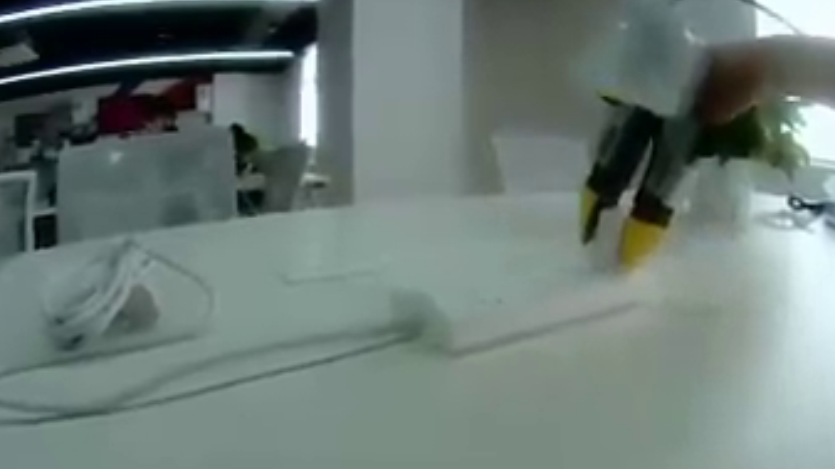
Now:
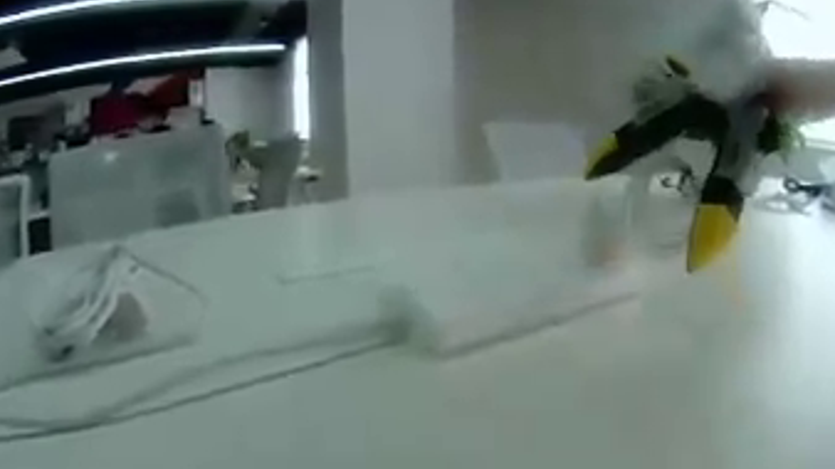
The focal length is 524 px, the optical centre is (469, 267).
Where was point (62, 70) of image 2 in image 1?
[72, 69]
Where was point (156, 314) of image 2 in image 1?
[167, 307]
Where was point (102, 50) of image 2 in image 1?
[112, 51]
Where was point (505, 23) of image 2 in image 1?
[513, 36]
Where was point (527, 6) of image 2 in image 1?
[536, 19]
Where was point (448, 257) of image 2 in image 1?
[455, 263]
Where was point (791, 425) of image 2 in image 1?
[793, 429]
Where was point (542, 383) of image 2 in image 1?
[549, 384]
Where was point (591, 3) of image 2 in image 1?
[600, 18]
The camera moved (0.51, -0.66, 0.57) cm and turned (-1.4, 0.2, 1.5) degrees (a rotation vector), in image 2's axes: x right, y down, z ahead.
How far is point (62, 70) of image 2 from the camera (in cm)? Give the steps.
In image 1: (72, 69)
Lens distortion: too large to triangulate
Depth: about 342.3 cm
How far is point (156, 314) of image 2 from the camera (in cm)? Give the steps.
In image 1: (167, 307)
Lens distortion: too large to triangulate
Depth: about 35.1 cm
